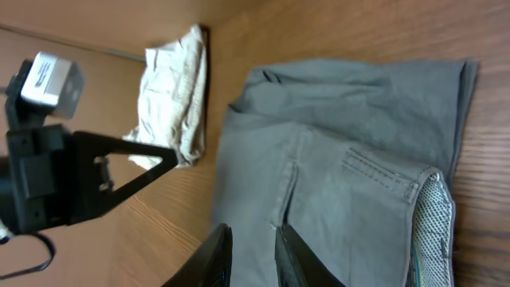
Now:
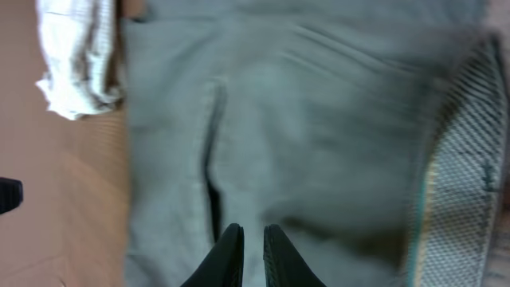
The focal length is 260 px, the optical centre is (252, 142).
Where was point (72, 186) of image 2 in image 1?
[131, 225]
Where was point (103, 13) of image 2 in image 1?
[195, 97]
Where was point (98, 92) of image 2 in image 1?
[185, 152]
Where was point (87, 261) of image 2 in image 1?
out of view
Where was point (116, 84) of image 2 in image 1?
[197, 146]
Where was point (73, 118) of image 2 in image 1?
[149, 168]
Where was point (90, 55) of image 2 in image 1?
[184, 126]
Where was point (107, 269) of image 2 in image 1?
out of view
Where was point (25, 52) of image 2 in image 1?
[116, 113]
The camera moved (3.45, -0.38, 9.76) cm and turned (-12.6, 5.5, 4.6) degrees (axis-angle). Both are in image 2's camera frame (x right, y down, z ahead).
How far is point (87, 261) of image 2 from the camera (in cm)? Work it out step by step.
Match in image 1: out of view, so can't triangulate
Estimated depth ≈ 50.3 cm
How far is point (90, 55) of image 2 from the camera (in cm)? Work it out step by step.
Match in image 1: (184, 126)
Lens distortion: small
With the camera's turn undone = (184, 126) rotated by (12.6, -5.5, -4.6) degrees = (150, 72)
Disparity in x = 150 - 90 = 60 px
Pixels from centre = 150 - 252 = -102 px
Depth = (focal length · move right - pixels from centre · move ahead) / disparity = (260 · 3.45 - (-102) · 9.76) / 60 = (897 - (-995.52)) / 60 = 1892.52 / 60 = 31.5 cm
